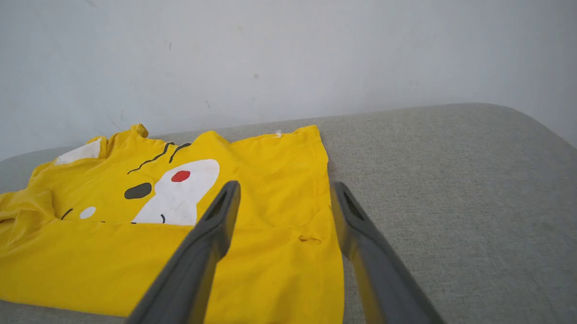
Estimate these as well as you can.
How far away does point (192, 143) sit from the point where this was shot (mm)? About 385 millimetres
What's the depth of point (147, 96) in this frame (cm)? About 52.4 centimetres
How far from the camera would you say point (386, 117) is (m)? About 0.369 metres
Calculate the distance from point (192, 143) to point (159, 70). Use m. About 0.217 metres
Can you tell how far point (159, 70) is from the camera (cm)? About 48.1 centimetres
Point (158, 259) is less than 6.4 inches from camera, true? No
